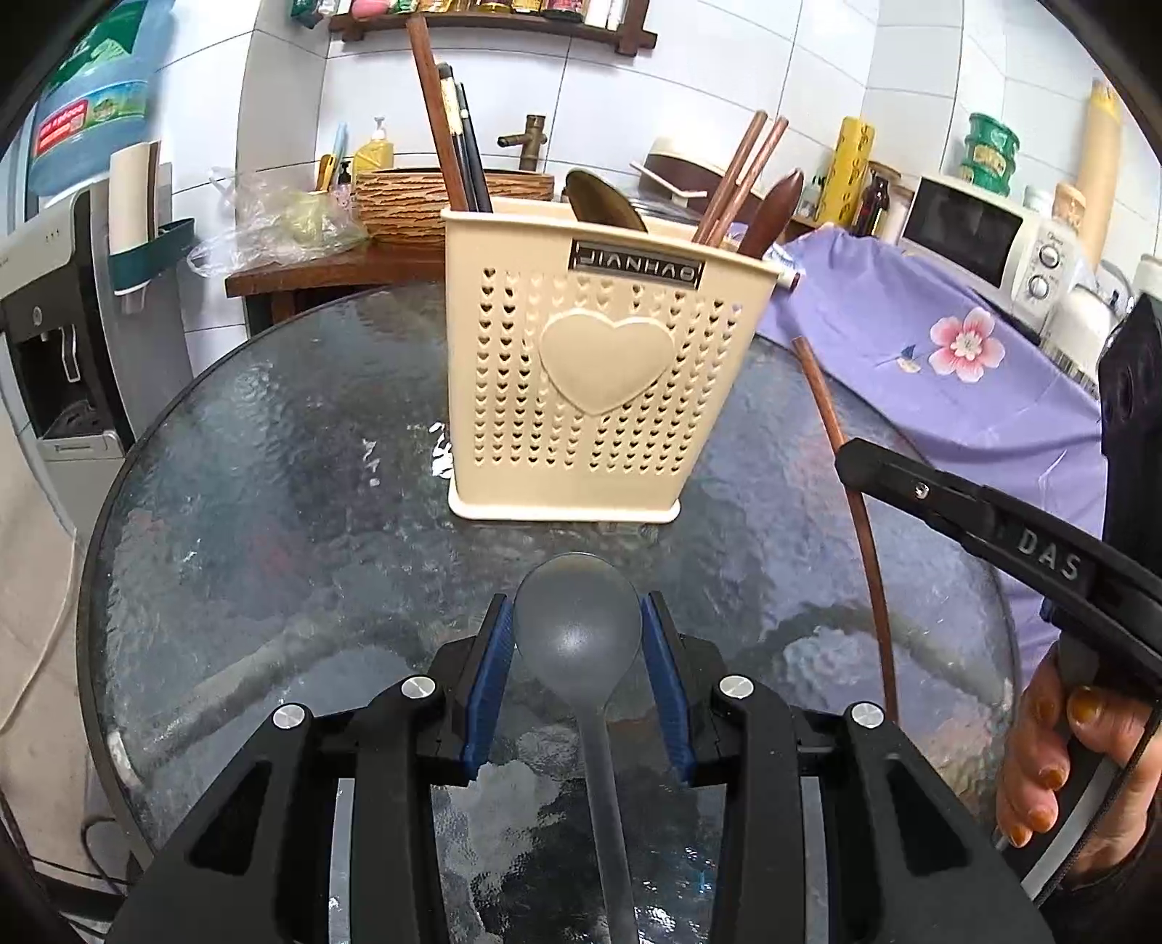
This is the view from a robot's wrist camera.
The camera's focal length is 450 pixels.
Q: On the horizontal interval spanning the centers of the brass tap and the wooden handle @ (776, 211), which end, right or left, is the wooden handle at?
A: right
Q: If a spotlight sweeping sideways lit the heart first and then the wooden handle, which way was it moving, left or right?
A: right
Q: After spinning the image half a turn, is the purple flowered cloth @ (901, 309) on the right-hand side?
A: no
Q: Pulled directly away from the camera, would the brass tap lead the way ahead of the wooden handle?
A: yes
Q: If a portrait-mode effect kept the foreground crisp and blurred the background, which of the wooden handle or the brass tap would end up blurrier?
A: the brass tap
